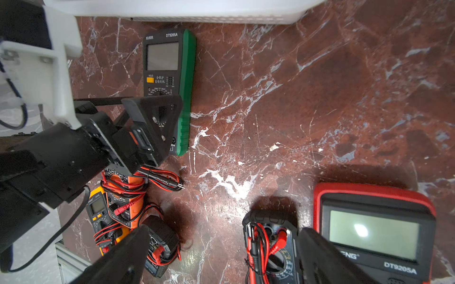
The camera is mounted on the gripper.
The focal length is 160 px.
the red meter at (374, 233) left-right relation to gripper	Right.
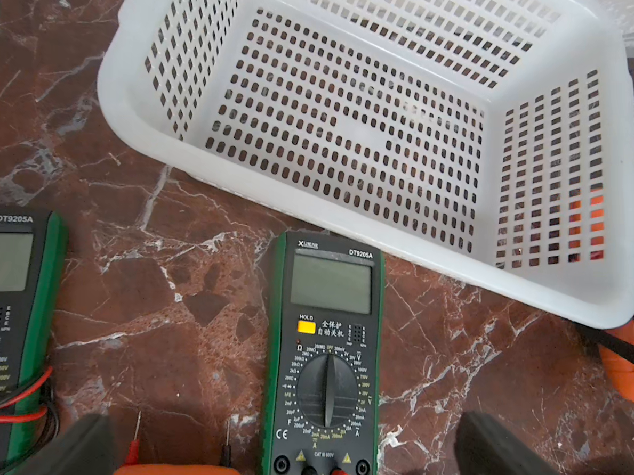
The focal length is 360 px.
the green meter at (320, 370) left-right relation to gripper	Right.
